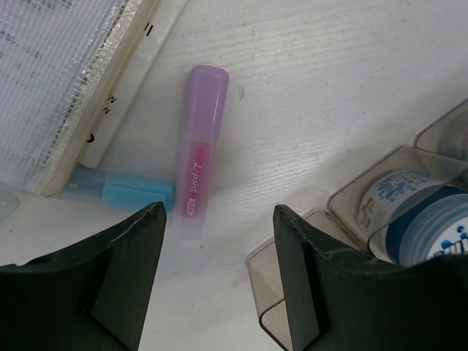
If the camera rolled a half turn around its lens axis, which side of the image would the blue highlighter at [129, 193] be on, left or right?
right

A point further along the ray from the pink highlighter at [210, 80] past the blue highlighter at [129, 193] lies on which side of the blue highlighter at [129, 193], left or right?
left

